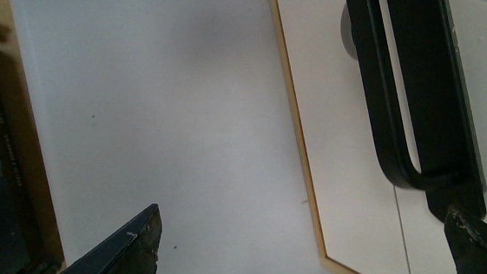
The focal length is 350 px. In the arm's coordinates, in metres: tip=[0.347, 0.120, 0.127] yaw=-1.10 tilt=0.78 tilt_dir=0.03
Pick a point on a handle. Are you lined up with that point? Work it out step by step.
Handle: at (408, 55)
Where the gripper would land if it went straight down: (184, 199)
Error right in the picture: about 0.065 m
Error up in the picture: about 0.067 m
Picture right, in the arm's axes = (cos(yaw), sin(yaw)) = (cos(-1.10), sin(-1.10)) = (0.454, -0.891)
Picture up, in the arm's axes = (-sin(yaw), cos(yaw)) = (0.891, 0.454)
Move = error right * picture right + error up * picture up = 0.065 * (0.454, -0.891) + 0.067 * (0.891, 0.454) = (0.089, -0.027) m
Target = tip + move = (0.347, 0.120) + (0.089, -0.027) = (0.436, 0.093) m
Distance to move = sqrt(0.089^2 + (-0.027)^2) = 0.093 m
Lined up (within 0.02 m)? 0.093 >= 0.02, so no
